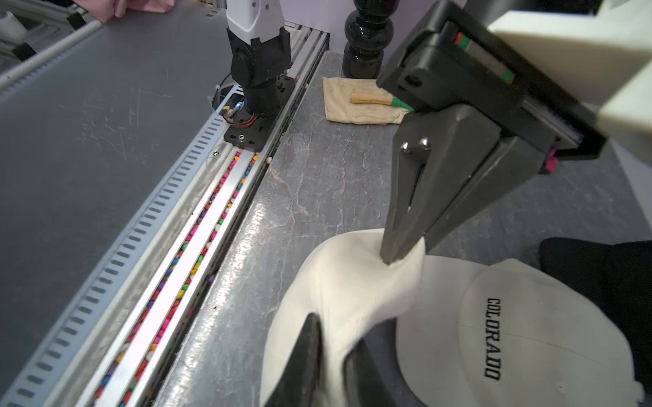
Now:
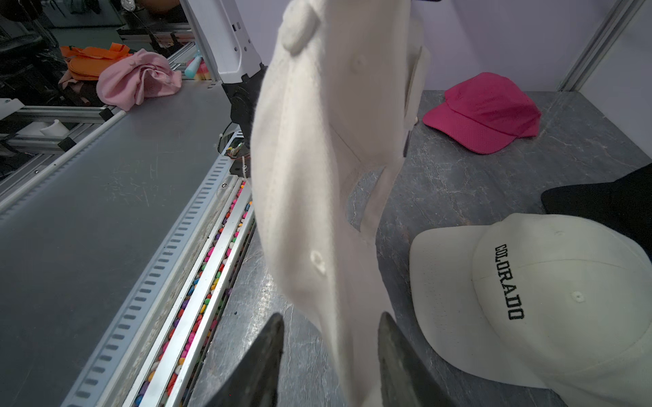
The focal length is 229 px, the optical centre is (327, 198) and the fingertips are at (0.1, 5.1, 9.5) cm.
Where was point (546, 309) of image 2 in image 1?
[525, 385]
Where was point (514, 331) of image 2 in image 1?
[486, 387]
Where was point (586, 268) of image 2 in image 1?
[577, 363]
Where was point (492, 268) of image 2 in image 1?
[480, 321]
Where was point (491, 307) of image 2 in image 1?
[469, 357]
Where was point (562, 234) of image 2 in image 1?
[561, 313]
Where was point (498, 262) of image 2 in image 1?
[488, 318]
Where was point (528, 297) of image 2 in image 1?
[509, 366]
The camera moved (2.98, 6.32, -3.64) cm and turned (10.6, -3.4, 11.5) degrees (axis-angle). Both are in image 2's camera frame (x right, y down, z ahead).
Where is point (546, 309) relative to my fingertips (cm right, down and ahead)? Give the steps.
Match in image 1: (525, 385)
Lens distortion: small
Without the rotation = (525, 385) rotated by (-10.6, 3.4, -11.5) degrees = (639, 425)
Shift in y = 425 - 309 = 116 px
Pixels from centre = 425 - 198 = 227 px
Depth = (focal length × move down - pixels from centre × move ahead) / shift = (229 × 6.32 - 227 × (-3.64)) / 116 = (1447.28 - (-826.28)) / 116 = 2273.56 / 116 = 19.6 cm
Right of the camera ≈ 18.8 cm
Down from the camera ≈ 9.0 cm
Offset = (right, down, depth) - fingertips = (18.8, 9.0, 19.6) - (0.1, 5.1, 9.5) = (18.7, 3.9, 10.1) cm
Between the fingers? no
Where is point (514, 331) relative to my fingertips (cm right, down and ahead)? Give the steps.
Match in image 1: (486, 387)
Lens distortion: small
Without the rotation = (486, 387) rotated by (-10.6, 3.4, -11.5) degrees = (590, 436)
Shift in y = 436 - 331 = 105 px
Pixels from centre = 436 - 198 = 238 px
Depth = (focal length × move down - pixels from centre × move ahead) / shift = (229 × 6.32 - 238 × (-3.64)) / 105 = (1447.28 - (-866.32)) / 105 = 2313.6 / 105 = 22.0 cm
Right of the camera ≈ 18.0 cm
Down from the camera ≈ 12.0 cm
Offset = (right, down, depth) - fingertips = (18.0, 12.0, 22.0) - (0.1, 5.1, 9.5) = (17.9, 6.9, 12.5) cm
Between the fingers? no
